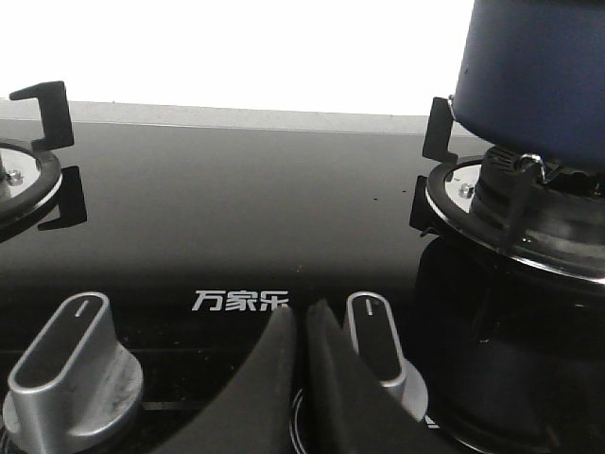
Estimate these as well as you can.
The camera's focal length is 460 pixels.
Input: Depth difference? the spot at (94,308) vs. the spot at (300,361).
[1] 8.0 cm
[2] 5.1 cm
Output: [2] 5.1 cm
Input: How far is the spot at (330,79) from where the picture was taken?
[1] 29.4 cm
[2] 101.9 cm
[3] 189.7 cm
[4] 54.7 cm
Output: [4] 54.7 cm
Input: the depth at the spot at (85,357)?
[1] 3.0 cm
[2] 14.7 cm
[3] 6.7 cm
[4] 32.3 cm
Output: [2] 14.7 cm
Input: What depth does the camera see the spot at (435,194) at?
[1] 33.6 cm
[2] 57.8 cm
Output: [1] 33.6 cm
Input: Find the distance between the spot at (534,43) and the camera.
[1] 111.9 cm
[2] 51.6 cm
[3] 23.8 cm
Output: [3] 23.8 cm
Input: What's the z-distance of the spot at (474,132) from the camera?
[1] 29.3 cm
[2] 41.8 cm
Output: [1] 29.3 cm
